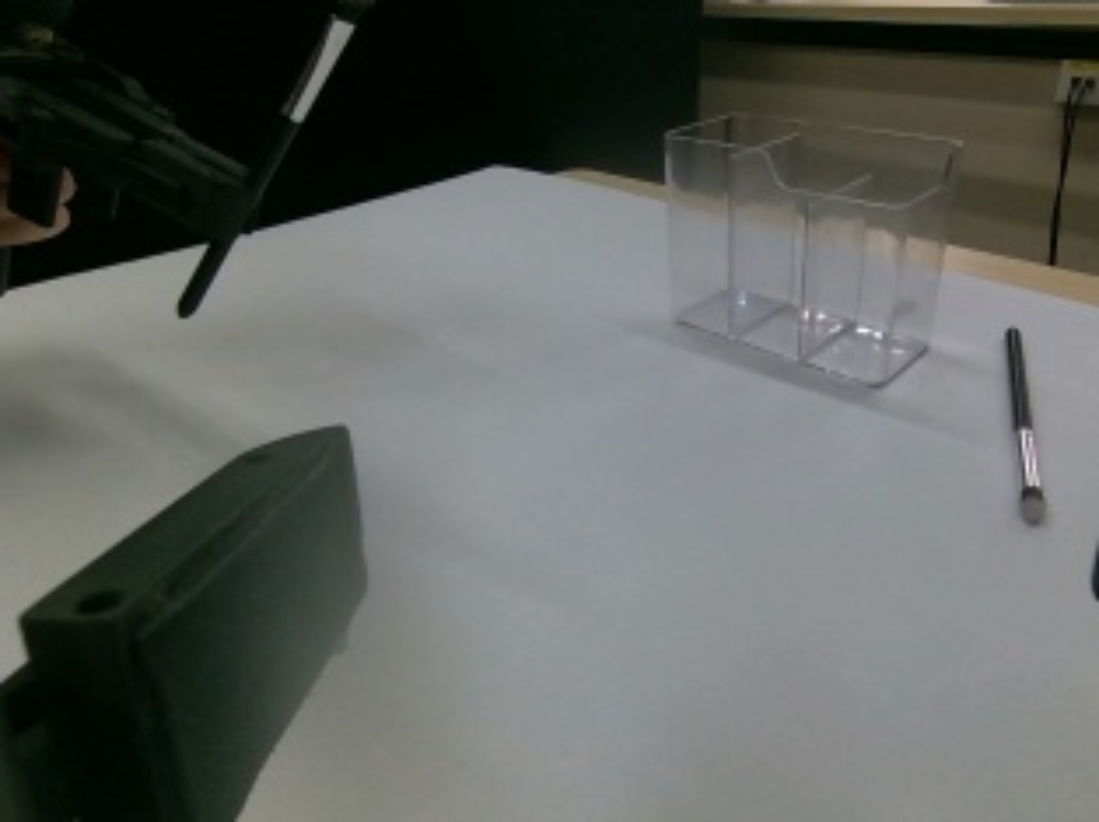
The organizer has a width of 13.0 cm.
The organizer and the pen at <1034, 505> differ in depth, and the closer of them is the pen.
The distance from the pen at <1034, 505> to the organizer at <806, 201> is 15.3 cm.
